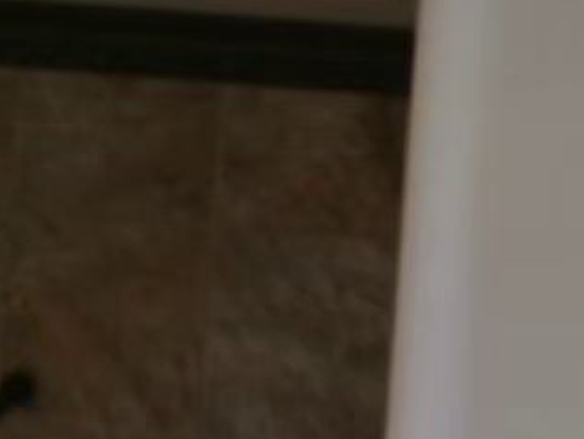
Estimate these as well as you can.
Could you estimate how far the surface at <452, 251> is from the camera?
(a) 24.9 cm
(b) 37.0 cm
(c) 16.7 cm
a

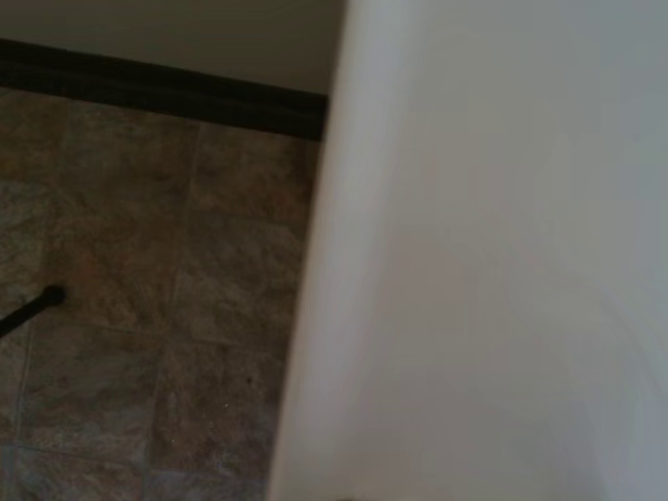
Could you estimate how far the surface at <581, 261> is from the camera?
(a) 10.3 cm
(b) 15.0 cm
b

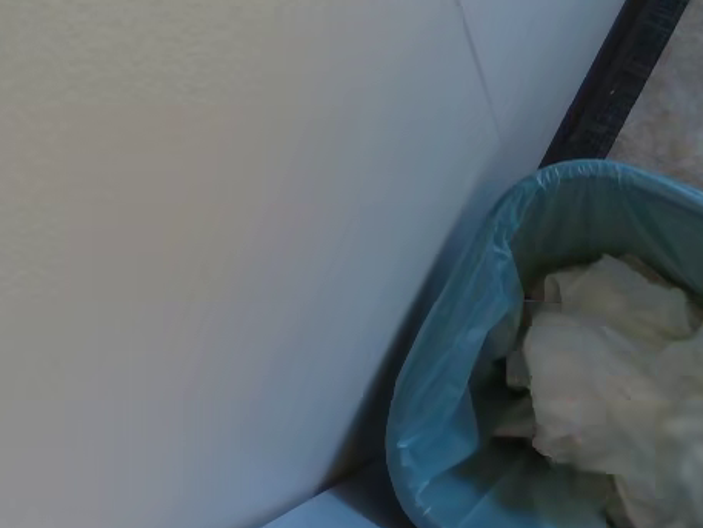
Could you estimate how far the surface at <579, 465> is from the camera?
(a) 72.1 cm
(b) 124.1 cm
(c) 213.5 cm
a

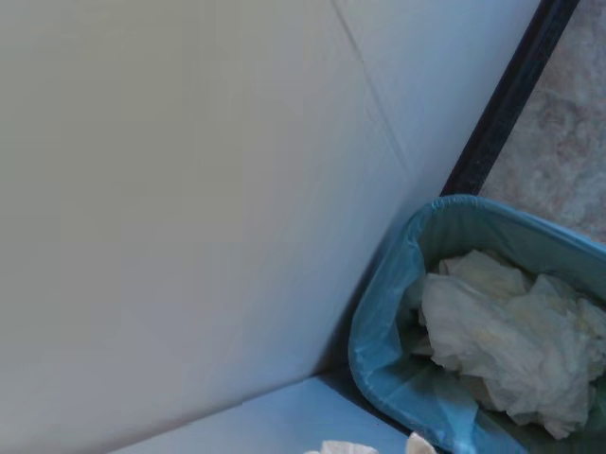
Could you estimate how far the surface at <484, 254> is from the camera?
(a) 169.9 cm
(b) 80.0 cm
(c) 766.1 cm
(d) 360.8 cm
b

